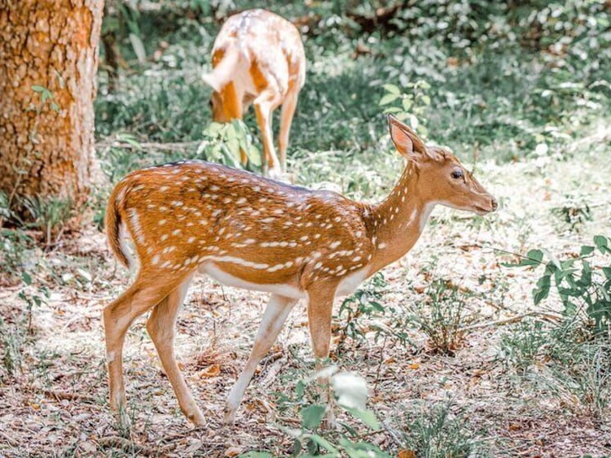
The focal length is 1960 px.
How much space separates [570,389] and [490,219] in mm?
5402

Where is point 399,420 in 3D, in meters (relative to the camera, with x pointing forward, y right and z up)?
(9.65, 0.46, -0.94)

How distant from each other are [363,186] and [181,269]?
264 inches

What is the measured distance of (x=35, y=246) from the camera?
49.8 feet

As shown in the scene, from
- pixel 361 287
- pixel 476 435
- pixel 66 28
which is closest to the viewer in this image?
pixel 476 435

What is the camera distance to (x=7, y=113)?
51.1 ft

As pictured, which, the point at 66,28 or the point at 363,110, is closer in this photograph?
the point at 66,28

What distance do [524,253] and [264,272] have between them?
4748 millimetres

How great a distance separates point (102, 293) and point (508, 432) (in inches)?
190

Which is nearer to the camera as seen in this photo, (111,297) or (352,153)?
(111,297)

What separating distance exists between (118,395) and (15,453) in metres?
0.70

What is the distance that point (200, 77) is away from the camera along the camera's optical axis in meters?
23.8

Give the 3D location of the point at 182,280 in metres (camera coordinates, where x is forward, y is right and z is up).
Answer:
(9.61, -0.60, -0.25)

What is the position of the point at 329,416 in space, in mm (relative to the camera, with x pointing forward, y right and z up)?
(9765, 117, -932)

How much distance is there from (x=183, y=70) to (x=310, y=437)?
59.2 ft

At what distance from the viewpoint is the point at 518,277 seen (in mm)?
13762

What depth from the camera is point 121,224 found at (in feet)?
32.4

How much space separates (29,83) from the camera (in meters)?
15.5

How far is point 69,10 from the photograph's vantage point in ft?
50.5

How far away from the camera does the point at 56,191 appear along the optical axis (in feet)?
52.2

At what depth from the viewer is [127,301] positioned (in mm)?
9687

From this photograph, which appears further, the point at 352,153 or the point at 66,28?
the point at 352,153

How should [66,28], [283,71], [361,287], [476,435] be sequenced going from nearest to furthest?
[476,435], [361,287], [66,28], [283,71]
